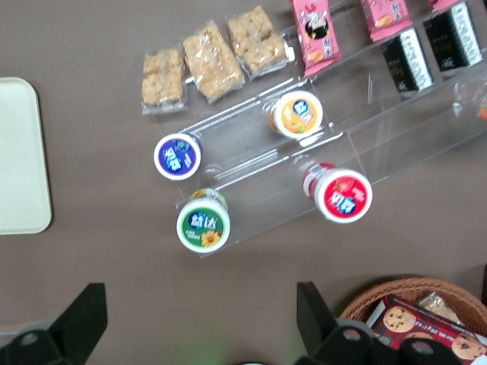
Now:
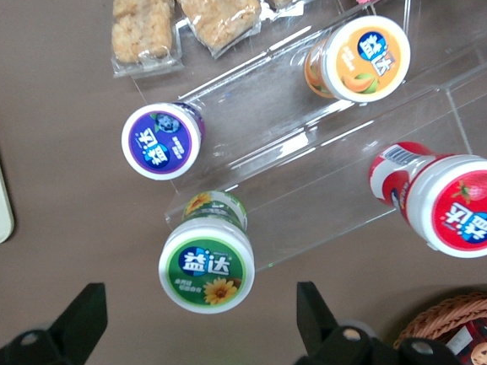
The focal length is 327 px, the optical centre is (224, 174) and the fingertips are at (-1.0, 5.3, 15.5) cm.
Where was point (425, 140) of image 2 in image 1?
[336, 163]
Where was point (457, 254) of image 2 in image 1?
[338, 220]
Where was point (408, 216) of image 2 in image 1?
[315, 200]
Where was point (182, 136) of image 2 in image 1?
[191, 154]
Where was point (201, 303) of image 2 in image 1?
[199, 245]
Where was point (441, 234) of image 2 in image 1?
[329, 209]
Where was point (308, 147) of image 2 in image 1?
[267, 164]
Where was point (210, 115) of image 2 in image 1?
[206, 142]
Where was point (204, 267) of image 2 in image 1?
[202, 224]
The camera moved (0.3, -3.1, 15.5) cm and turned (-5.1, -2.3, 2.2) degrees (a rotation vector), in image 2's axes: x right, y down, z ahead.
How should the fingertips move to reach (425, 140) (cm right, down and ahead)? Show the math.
Match in image 1: (336, 163)
Lens distortion: small
With the camera's turn undone = (336, 163) rotated by (5.1, 2.3, -2.2) degrees = (351, 129)
Disparity in x = 351 − 425 = -74 px
Pixels from centre = 351 − 224 = 127 px
Depth = (focal length × move right − pixels from centre × move ahead) ÷ disparity = (327 × 0.3 − 127 × 15.5) ÷ (-74) = (98.1 − 1968.5) ÷ (-74) = -1870.4 ÷ (-74) = 25.3 cm
Right of the camera ≈ 15.8 cm
Down from the camera ≈ -2.7 cm
From the fingertips = (right, down, depth) − fingertips = (15.8, -2.7, 25.3) − (-1.0, 5.3, 15.5) = (16.8, -8.0, 9.8) cm
Between the fingers? no
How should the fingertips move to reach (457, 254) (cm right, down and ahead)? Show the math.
Match in image 1: (338, 220)
Lens distortion: small
With the camera's turn undone = (338, 220) rotated by (5.1, 2.3, -2.2) degrees = (353, 186)
Disparity in x = 353 − 457 = -104 px
Pixels from centre = 353 − 224 = 129 px
Depth = (focal length × move right − pixels from centre × move ahead) ÷ disparity = (327 × 0.3 − 129 × 15.5) ÷ (-104) = (98.1 − 1999.5) ÷ (-104) = -1901.4 ÷ (-104) = 18.3 cm
Right of the camera ≈ 13.2 cm
Down from the camera ≈ 4.6 cm
From the fingertips = (right, down, depth) − fingertips = (13.2, 4.6, 18.3) − (-1.0, 5.3, 15.5) = (14.2, -0.7, 2.8) cm
Between the fingers? no
